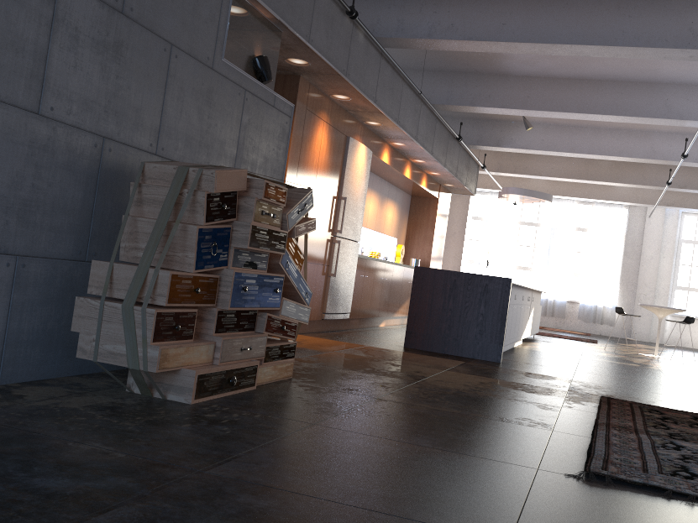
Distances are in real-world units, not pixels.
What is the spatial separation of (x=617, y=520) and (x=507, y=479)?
514mm

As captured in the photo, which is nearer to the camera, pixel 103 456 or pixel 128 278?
pixel 103 456

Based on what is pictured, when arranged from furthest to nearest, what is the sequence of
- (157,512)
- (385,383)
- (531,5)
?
(531,5)
(385,383)
(157,512)

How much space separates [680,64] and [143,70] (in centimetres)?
738

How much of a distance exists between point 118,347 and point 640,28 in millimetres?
6260

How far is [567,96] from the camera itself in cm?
1051

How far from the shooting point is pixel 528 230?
21.9 metres

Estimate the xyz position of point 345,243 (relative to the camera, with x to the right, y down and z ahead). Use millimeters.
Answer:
(-40, -223, 9395)

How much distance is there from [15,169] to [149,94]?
1136mm

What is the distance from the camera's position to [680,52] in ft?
24.5

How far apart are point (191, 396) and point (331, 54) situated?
4250 millimetres

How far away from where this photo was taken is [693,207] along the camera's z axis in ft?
58.4

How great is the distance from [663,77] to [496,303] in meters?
4.21

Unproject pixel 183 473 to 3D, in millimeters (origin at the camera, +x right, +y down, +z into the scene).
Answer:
(-571, 736, 2607)

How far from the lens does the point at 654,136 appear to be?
12814 millimetres

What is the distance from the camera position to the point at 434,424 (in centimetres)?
411

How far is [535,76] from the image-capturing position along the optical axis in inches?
420

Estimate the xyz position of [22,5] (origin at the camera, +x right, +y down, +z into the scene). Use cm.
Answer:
(-152, -119, 352)

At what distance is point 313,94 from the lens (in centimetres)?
803

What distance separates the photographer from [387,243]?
13961mm

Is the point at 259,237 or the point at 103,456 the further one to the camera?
the point at 259,237

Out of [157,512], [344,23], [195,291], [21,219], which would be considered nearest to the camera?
[157,512]

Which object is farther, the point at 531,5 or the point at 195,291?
the point at 531,5
